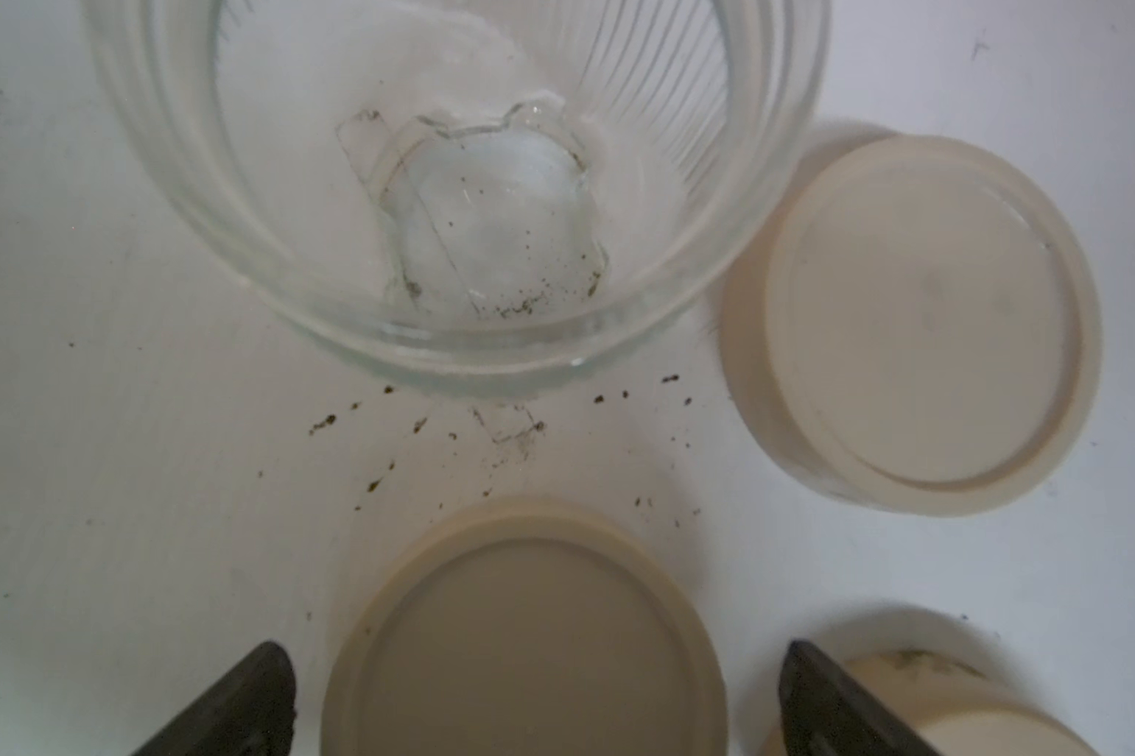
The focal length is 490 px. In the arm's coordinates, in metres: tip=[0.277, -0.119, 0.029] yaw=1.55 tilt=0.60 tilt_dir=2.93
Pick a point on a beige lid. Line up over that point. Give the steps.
Beige lid: pixel (909, 339)
Going straight down, the gripper lands at: (525, 629)
Gap right in the picture ~ 0.085 m
Gap up in the picture ~ 0.063 m
Picture right, in the arm's axes = (cos(yaw), sin(yaw)) = (cos(1.55), sin(1.55)) = (0.021, 1.000)
Picture up, in the arm's axes = (-sin(yaw), cos(yaw)) = (-1.000, 0.021)
Move = gap right * picture right + gap up * picture up = 0.085 * (0.021, 1.000) + 0.063 * (-1.000, 0.021) = (-0.061, 0.086) m
Target = tip + move = (0.277, -0.119) + (-0.061, 0.086) = (0.216, -0.033) m
Distance to move = sqrt((-0.061)**2 + 0.086**2) = 0.105 m
Already lined up (within 0.02 m)? 0.105 >= 0.02, so no
